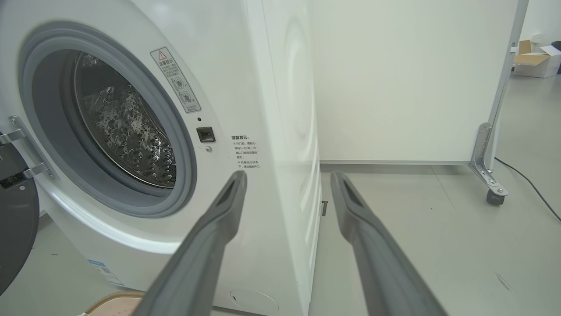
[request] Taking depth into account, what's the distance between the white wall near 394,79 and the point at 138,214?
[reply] 0.836 meters
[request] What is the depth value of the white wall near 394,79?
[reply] 0.720 meters
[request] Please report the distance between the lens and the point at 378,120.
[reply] 0.799 meters
